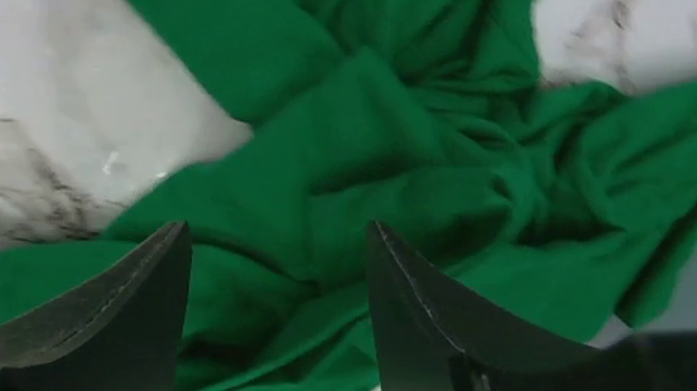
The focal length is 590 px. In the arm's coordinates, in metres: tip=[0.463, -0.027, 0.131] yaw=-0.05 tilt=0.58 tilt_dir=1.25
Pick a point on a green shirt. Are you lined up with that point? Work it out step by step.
Green shirt: pixel (417, 140)
Spot straight below the gripper: (247, 147)
Gap right in the picture ≈ 0.055 m
Gap up in the picture ≈ 0.009 m
Picture right, in the arm's axes = (cos(yaw), sin(yaw)) = (cos(-0.05), sin(-0.05)) = (0.999, -0.050)
Picture up, in the arm's axes = (-sin(yaw), cos(yaw)) = (0.050, 0.999)
Move = gap right × picture right + gap up × picture up = 0.055 × (0.999, -0.050) + 0.009 × (0.050, 0.999) = (0.055, 0.006) m
New position = tip + move = (0.463, -0.027) + (0.055, 0.006) = (0.518, -0.021) m
Distance to move = √(0.055² + 0.006²) = 0.055 m
Lined up (within 0.02 m)? 0.055 ≥ 0.02, so no
